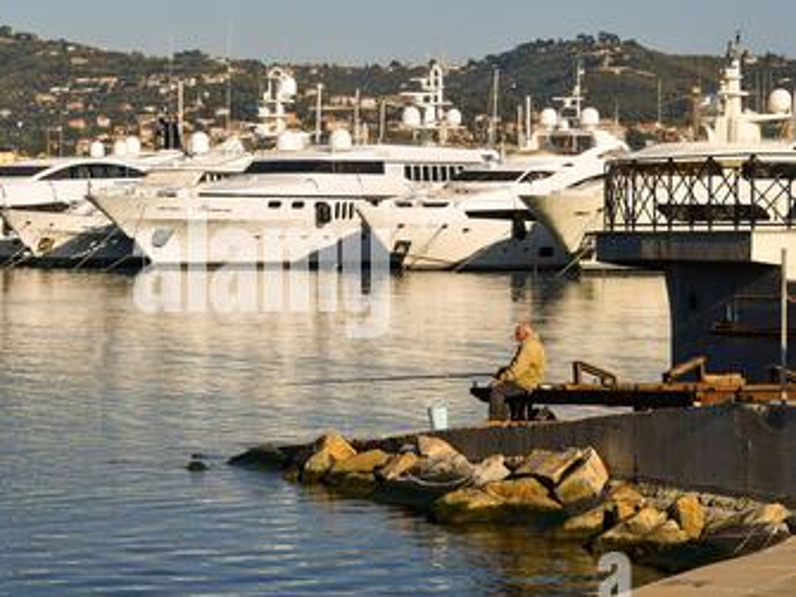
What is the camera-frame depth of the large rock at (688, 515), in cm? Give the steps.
Opposite edges: (689, 493), (689, 538)
Physical size parallel to the image plane ≈ 37.4 cm
Apparent size = 538 − 493 = 45 px
Focal length ≈ 2470 px
Distance = focal length × physical size / apparent size = 2470 × 37.4 / 45 = 2052.8 cm
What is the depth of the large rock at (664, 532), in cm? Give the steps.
Opposite edges: (645, 538), (689, 538)
Physical size parallel to the image plane ≈ 35.8 cm
Apparent size = 689 − 645 = 44 px
Distance = focal length × physical size / apparent size = 2470 × 35.8 / 44 = 2009.7 cm
